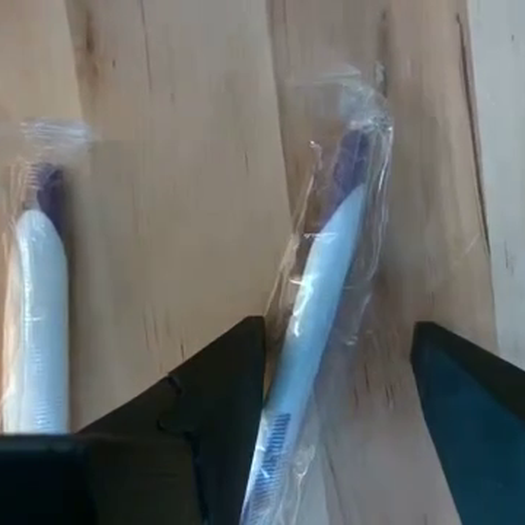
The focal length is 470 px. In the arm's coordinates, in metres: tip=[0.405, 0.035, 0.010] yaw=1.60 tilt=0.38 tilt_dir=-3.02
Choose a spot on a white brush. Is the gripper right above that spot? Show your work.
White brush: at (317, 299)
Going straight down, the gripper lands at: (342, 349)
Offset right in the image ~ -0.006 m
Offset up in the image ~ 0.012 m
Image right, in the arm's axes = (cos(yaw), sin(yaw)) = (cos(1.60), sin(1.60)) = (-0.029, 1.000)
Image up, in the arm's axes = (-sin(yaw), cos(yaw)) = (-1.000, -0.029)
Move = offset right * image right + offset up * image up = -0.006 * (-0.029, 1.000) + 0.012 * (-1.000, -0.029) = (-0.012, -0.006) m
Target = tip + move = (0.405, 0.035) + (-0.012, -0.006) = (0.393, 0.029) m
Distance to move = sqrt((-0.012)**2 + (-0.006)**2) = 0.013 m
Lined up (within 0.02 m)? 0.013 < 0.02, so yes
